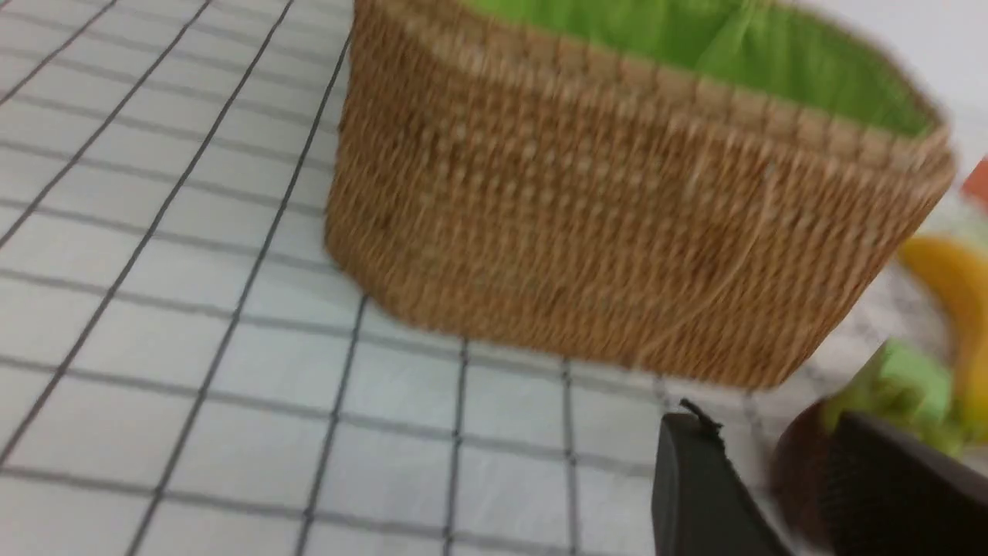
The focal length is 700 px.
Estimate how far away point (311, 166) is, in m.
0.367
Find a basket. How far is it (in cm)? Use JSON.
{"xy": [618, 216], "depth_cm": 27.6}
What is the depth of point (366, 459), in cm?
25.1
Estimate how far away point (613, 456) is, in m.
0.283
